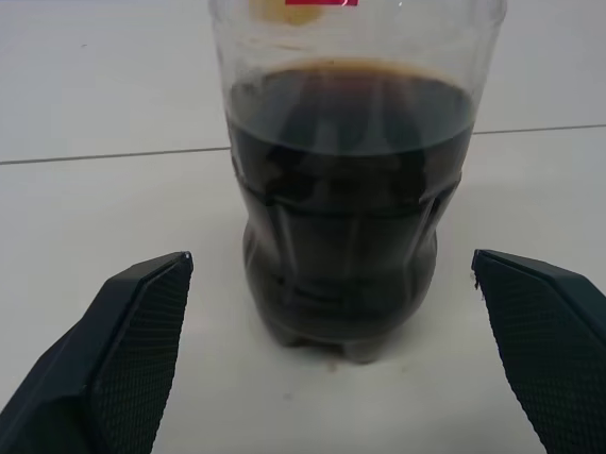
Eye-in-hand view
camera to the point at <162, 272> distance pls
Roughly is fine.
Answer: 8 cm
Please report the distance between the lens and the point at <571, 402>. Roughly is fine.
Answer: 7 cm
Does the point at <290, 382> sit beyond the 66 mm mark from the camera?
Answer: yes
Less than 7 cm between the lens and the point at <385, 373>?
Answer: no
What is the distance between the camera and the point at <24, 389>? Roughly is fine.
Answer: 6 cm
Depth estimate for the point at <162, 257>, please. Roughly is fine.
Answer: 10 cm
